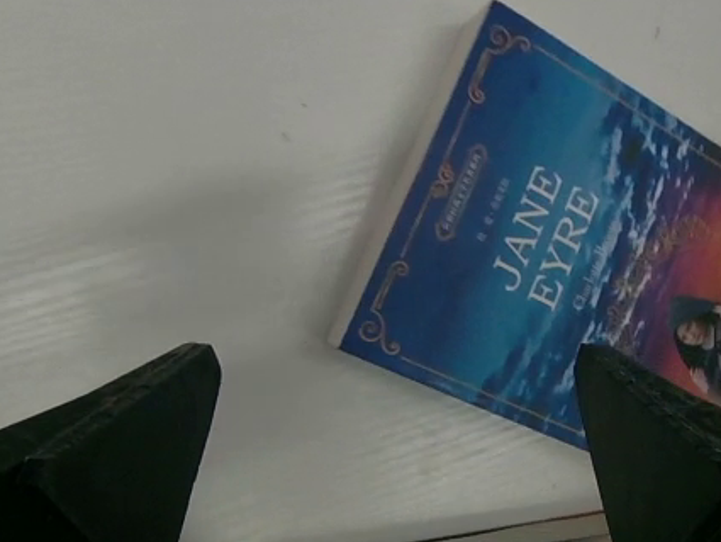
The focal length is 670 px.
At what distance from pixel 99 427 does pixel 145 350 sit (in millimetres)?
153

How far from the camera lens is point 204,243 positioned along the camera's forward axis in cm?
25.2

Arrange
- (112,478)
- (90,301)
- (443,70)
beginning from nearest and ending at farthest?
(112,478) < (90,301) < (443,70)

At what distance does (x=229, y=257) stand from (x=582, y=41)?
18.2 centimetres

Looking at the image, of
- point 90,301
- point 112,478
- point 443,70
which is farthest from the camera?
point 443,70

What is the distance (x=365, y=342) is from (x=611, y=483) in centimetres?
13.3

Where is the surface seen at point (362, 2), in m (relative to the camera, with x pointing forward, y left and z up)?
(0.267, -0.001, 0.107)

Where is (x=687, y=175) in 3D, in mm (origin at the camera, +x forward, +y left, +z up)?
(275, -141, 41)

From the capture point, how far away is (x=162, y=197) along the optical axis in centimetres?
24.8

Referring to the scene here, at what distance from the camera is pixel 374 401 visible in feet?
0.88

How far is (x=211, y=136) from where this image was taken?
0.828ft

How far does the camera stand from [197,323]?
25.1cm

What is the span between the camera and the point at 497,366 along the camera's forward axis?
256 millimetres

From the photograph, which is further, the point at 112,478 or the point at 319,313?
the point at 319,313

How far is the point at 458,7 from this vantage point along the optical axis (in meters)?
0.28

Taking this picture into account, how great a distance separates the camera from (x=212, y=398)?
0.498 ft

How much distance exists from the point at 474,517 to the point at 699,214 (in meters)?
0.16

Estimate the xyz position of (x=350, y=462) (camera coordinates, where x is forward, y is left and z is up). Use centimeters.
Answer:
(26.6, 0.4, -7.7)

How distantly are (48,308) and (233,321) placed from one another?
0.06 m

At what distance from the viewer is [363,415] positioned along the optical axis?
10.53 inches

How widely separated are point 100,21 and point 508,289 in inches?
6.97

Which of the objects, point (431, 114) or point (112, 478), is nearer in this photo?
point (112, 478)

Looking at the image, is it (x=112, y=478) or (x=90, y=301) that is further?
(x=90, y=301)
